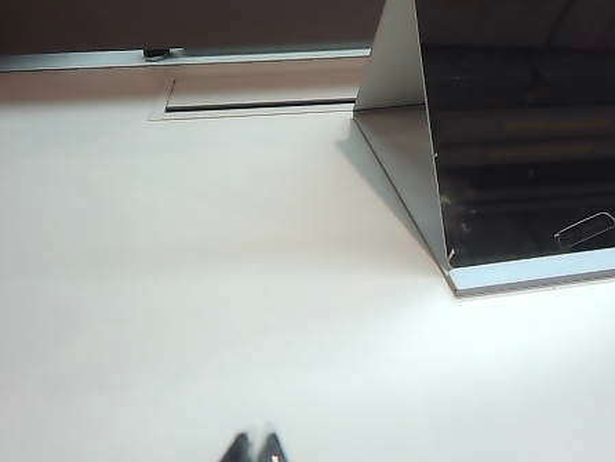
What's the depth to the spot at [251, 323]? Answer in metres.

0.325 m.

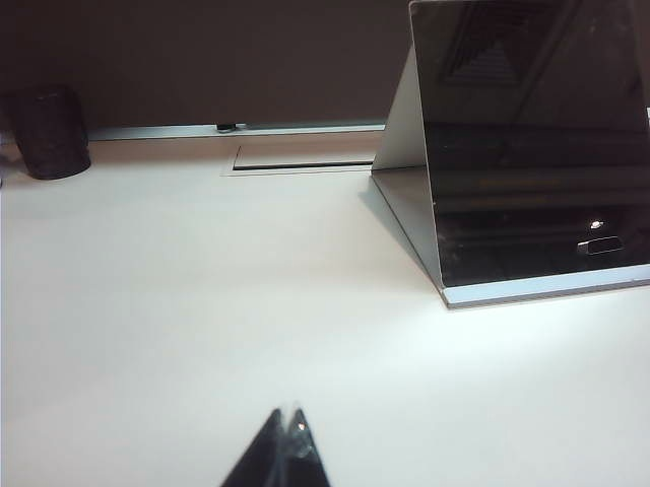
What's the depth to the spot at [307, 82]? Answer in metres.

0.643 m.

